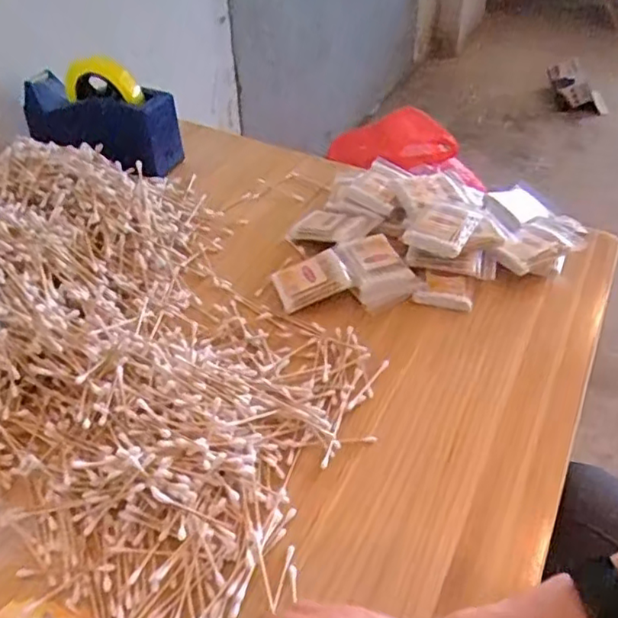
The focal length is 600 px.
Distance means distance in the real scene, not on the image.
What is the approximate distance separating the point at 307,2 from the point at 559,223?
1.078m

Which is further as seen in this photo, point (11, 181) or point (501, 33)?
point (501, 33)

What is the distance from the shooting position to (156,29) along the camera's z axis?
52.71 inches

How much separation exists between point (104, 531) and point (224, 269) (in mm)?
329

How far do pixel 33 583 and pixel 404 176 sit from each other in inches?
22.77

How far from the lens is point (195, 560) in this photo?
17.24 inches

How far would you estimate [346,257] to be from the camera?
65.9 centimetres

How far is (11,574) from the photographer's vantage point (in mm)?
437

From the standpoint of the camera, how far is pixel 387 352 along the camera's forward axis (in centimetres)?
59.7

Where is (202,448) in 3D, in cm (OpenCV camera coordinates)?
(-8.2, 10.7, 46.7)

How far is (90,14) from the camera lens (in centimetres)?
134.5

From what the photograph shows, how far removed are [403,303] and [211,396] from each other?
0.789 feet

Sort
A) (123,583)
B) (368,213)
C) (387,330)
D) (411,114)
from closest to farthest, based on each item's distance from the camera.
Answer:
1. (123,583)
2. (387,330)
3. (368,213)
4. (411,114)

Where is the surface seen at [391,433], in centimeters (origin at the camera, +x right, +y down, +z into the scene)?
(7.3, 11.0, 53.7)

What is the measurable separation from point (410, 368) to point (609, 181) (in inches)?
56.28

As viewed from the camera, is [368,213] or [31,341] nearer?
[31,341]

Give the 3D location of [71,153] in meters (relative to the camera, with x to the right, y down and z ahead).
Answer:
(-0.270, -0.177, 0.685)

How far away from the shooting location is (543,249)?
67.4cm

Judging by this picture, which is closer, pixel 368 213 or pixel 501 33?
pixel 368 213

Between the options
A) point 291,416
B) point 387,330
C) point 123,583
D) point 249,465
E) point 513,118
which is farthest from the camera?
point 513,118

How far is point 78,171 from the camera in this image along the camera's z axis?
0.674m

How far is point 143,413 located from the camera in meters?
0.500

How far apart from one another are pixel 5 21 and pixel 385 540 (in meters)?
1.410
